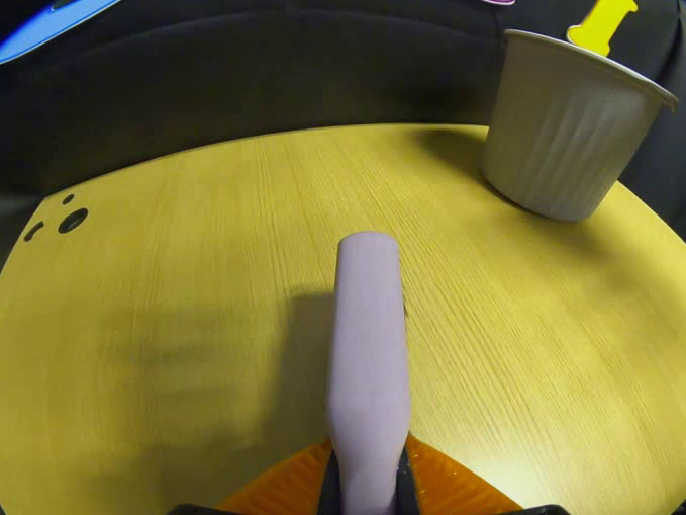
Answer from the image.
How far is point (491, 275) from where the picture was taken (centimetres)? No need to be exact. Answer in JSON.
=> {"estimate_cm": 28}
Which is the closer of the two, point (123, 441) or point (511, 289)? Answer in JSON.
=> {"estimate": "point (123, 441)"}
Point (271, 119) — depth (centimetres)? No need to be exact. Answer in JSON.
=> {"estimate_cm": 46}
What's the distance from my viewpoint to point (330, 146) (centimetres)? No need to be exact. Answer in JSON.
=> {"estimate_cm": 45}
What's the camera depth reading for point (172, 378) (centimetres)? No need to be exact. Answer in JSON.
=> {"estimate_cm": 21}
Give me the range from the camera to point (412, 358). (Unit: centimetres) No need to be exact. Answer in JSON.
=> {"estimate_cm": 22}
